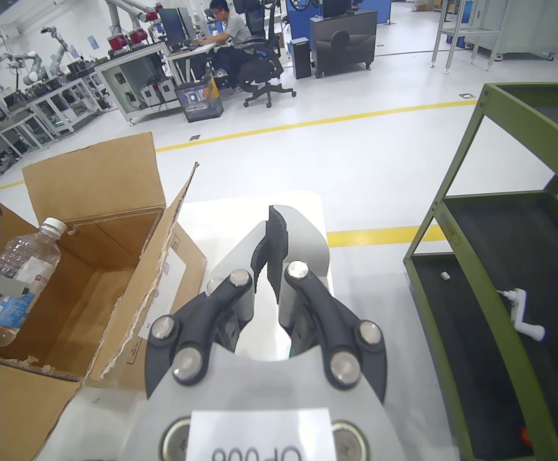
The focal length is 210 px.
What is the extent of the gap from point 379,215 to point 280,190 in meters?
0.664

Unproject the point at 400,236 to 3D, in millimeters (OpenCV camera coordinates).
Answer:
(678, 75, 1062)

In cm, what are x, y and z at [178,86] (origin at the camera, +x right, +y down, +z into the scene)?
(-114.6, -168.4, 254.3)

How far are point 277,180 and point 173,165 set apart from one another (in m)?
1.153

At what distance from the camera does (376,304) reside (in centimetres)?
87.8

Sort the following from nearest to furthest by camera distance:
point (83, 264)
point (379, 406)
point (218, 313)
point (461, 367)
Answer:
point (379, 406), point (218, 313), point (83, 264), point (461, 367)

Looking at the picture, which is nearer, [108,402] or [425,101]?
[108,402]

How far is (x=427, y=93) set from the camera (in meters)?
2.024

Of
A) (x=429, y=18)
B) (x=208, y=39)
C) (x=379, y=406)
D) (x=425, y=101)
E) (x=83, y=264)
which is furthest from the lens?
(x=429, y=18)

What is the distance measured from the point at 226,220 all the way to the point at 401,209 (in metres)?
1.085

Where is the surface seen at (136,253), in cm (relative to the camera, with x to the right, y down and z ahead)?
(-27.9, 6.6, 43.1)

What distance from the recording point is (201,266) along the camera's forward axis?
41.5 centimetres

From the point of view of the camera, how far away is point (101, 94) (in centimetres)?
415.1

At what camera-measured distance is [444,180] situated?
22.15 inches

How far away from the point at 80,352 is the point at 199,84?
9.460 ft

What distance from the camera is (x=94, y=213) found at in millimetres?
366

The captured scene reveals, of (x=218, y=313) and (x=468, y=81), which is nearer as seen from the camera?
(x=218, y=313)

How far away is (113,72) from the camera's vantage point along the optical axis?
2.823m

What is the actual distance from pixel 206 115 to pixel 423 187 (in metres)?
2.550

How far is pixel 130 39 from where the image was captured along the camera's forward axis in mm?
2975

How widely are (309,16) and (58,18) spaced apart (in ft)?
16.711

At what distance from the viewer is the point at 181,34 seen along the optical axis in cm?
248.3

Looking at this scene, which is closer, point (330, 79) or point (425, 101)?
point (425, 101)
